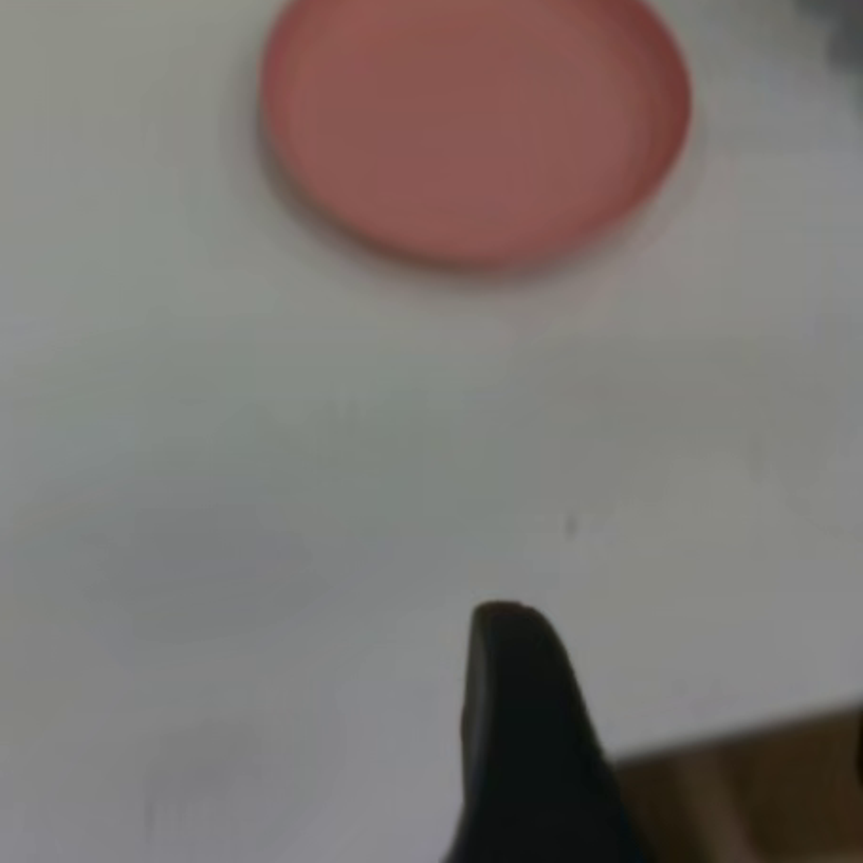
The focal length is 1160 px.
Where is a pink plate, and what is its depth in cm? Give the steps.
Position in the image: (477, 109)
Endpoints: (264, 110), (691, 110)
Apparent size = 691 - 264 = 427 px
Actual size ≈ 16.1 cm
Depth = focal length · actual size / apparent size = 1160 · 16.1 / 427 = 43.7 cm
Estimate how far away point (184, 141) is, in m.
0.443
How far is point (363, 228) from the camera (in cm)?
43.0
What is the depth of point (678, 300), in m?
0.415
